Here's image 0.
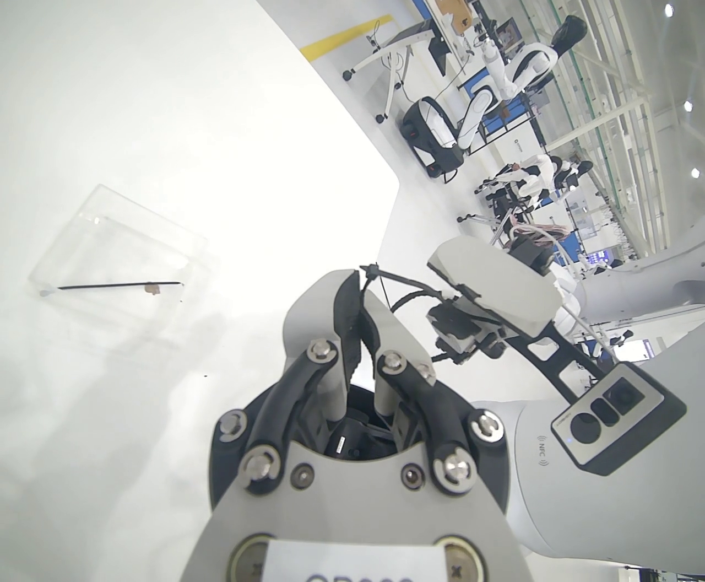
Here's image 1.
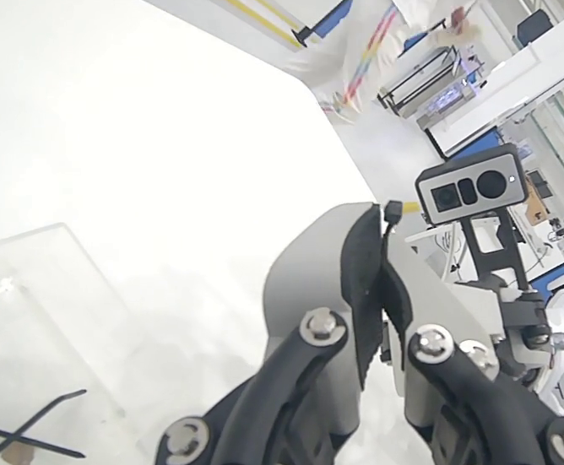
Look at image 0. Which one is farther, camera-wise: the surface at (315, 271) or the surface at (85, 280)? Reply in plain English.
I'd go with the surface at (315, 271).
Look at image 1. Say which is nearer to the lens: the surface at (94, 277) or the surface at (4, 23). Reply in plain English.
It's the surface at (94, 277).
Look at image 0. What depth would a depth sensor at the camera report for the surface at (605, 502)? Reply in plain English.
That's 0.267m.
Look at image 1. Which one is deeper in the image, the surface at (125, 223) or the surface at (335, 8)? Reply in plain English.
The surface at (335, 8) sits farther back.
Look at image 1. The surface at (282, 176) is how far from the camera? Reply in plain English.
Depth: 0.472m.
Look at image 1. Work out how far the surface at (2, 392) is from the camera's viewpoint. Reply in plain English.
It's about 0.185m away.
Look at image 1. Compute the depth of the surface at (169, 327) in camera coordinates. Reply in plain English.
0.259m or so.
